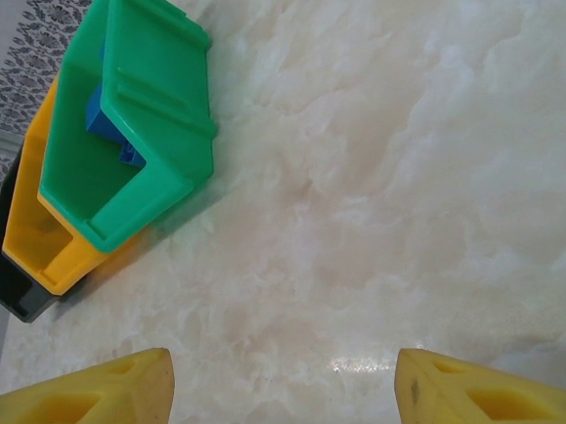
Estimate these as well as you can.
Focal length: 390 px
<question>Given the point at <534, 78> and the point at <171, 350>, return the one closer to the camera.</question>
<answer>the point at <534, 78></answer>
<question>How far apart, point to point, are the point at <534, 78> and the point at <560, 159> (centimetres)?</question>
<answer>3.1 cm</answer>
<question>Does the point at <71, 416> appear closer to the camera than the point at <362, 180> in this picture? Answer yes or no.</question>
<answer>yes</answer>
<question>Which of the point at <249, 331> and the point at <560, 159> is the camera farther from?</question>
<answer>the point at <249, 331></answer>
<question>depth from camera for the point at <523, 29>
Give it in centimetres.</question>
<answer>13.5 cm</answer>
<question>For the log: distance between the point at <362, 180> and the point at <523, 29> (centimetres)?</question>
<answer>7.9 cm</answer>
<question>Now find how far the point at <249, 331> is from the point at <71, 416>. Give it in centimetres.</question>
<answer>13.6 cm</answer>
